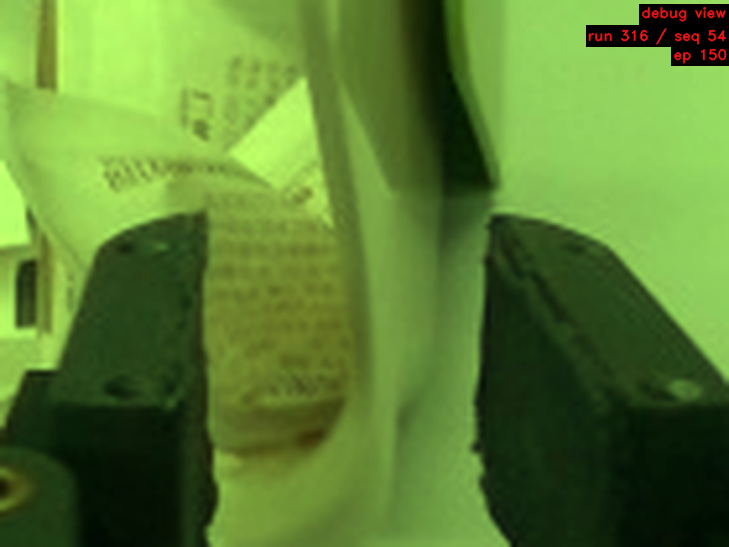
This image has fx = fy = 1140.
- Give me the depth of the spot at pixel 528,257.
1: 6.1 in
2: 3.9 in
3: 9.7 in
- 2: 3.9 in
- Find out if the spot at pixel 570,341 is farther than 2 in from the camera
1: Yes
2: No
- 1: Yes
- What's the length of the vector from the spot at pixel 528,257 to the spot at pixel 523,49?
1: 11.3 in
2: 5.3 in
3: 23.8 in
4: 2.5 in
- 2: 5.3 in
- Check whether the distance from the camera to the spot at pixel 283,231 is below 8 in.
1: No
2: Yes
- 2: Yes
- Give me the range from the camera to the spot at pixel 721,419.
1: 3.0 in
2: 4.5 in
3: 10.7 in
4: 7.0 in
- 1: 3.0 in
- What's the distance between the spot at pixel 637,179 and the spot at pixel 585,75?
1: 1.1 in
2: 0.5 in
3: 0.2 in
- 1: 1.1 in
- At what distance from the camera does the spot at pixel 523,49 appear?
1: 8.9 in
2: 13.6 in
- 1: 8.9 in
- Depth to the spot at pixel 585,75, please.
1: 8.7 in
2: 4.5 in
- 1: 8.7 in
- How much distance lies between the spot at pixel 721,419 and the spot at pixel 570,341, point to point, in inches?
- 0.5 in.
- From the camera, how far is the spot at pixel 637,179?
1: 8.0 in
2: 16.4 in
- 1: 8.0 in
